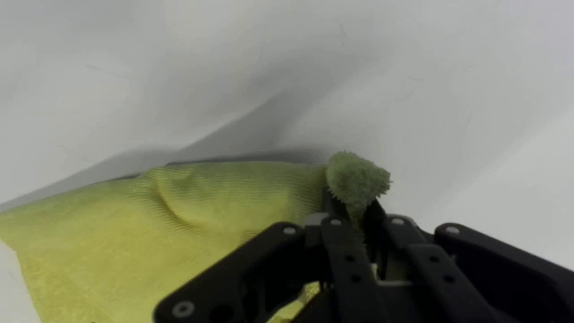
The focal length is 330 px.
The cloth at pixel (x=135, y=242) — depth, in cm? 22.8 cm.
Out of the point at (x=487, y=196) and the point at (x=93, y=66), which one is the farther away? The point at (x=487, y=196).
From the cloth at pixel (x=135, y=242), how far is the point at (x=210, y=129), in cm? 9.4 cm.
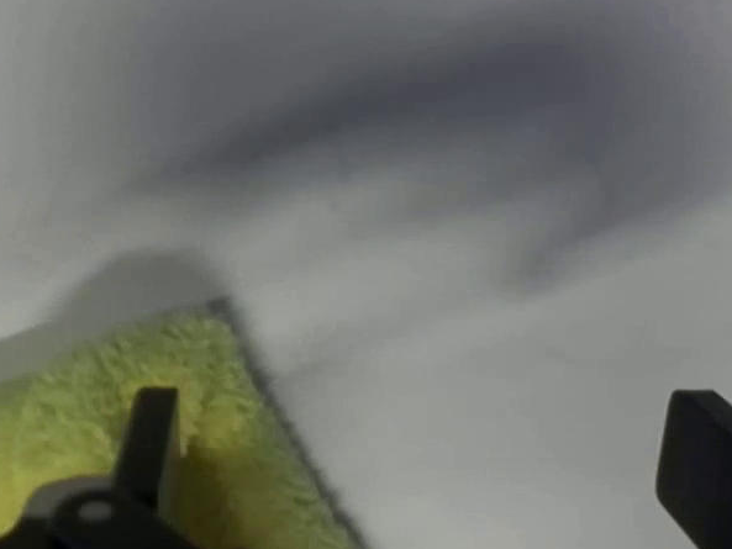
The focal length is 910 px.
The point at (x=125, y=285) — depth, in cm? 20.6 cm.
Out of the point at (x=547, y=339) and the point at (x=670, y=433), which one is the farther away? The point at (x=547, y=339).
From the point at (x=658, y=523), how far is the point at (x=88, y=116), in cm? 17.2 cm.
